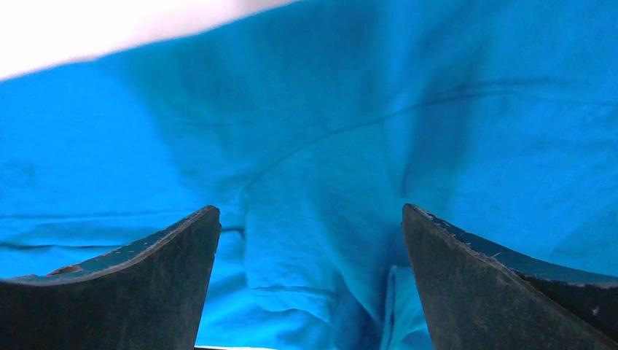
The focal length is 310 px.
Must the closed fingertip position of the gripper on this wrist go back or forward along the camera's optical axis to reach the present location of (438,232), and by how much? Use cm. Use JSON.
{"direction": "back", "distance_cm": 4.1}

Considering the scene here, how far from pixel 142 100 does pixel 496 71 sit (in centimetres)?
17.7

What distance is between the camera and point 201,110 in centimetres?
16.9

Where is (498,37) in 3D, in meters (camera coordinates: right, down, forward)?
(0.074, -0.055, 0.123)

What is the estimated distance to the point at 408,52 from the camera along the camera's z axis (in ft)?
0.436

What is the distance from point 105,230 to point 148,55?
14.2cm

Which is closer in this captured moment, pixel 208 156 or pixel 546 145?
pixel 546 145

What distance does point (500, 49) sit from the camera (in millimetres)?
125

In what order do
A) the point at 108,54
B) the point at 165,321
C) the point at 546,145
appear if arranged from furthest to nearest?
the point at 108,54
the point at 546,145
the point at 165,321

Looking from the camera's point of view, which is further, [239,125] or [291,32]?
[239,125]

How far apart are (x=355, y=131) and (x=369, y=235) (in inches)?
2.38

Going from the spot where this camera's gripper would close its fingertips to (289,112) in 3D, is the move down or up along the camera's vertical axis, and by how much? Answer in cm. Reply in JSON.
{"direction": "up", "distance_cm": 4.9}

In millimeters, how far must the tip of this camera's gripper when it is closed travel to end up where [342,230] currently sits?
37

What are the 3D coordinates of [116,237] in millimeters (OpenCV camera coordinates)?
(-146, 45, 231)

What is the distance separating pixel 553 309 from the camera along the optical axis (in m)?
0.057

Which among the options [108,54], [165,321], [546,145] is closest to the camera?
[165,321]

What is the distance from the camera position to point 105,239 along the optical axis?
0.773ft

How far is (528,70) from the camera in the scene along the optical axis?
0.412 ft

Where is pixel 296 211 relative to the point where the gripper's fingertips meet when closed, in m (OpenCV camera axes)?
(-0.008, 0.003, 0.032)

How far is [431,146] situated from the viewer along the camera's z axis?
0.488 feet

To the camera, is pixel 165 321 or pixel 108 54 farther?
pixel 108 54

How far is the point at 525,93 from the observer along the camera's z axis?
5.10 inches

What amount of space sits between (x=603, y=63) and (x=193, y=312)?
0.182 metres

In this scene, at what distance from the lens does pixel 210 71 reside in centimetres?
15.7

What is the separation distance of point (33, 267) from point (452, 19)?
1.208ft

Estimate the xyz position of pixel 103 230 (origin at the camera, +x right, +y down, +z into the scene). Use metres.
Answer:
(-0.156, 0.040, 0.232)

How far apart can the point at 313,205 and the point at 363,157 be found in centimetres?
4.0
